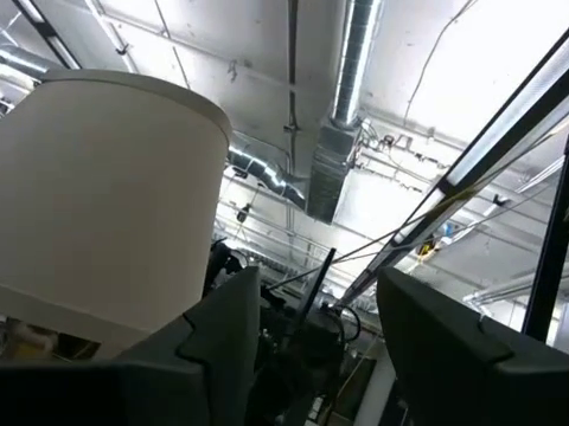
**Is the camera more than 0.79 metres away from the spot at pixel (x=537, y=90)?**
Yes.

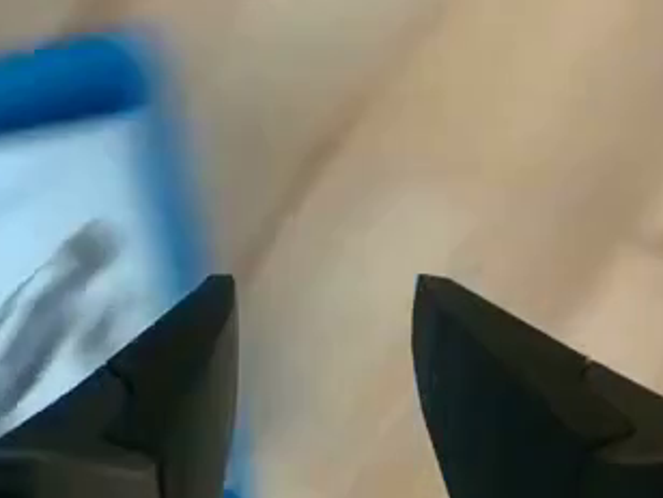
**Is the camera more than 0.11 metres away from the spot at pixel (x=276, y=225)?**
Yes.

